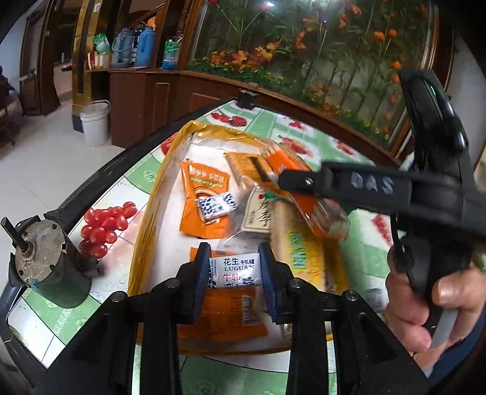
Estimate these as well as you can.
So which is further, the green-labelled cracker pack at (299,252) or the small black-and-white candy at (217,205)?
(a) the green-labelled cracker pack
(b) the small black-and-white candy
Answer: (b) the small black-and-white candy
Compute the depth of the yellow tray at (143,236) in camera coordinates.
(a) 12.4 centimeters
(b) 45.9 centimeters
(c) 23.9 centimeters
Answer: (a) 12.4 centimeters
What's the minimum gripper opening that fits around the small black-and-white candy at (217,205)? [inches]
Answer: 0.8 inches
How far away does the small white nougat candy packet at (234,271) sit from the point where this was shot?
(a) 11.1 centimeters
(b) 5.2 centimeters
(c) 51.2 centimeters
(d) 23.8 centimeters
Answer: (a) 11.1 centimeters
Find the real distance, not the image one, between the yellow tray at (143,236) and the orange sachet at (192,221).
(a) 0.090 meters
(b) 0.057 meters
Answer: (b) 0.057 meters
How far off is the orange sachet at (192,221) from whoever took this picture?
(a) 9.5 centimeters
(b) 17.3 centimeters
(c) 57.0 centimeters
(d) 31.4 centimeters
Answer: (b) 17.3 centimeters
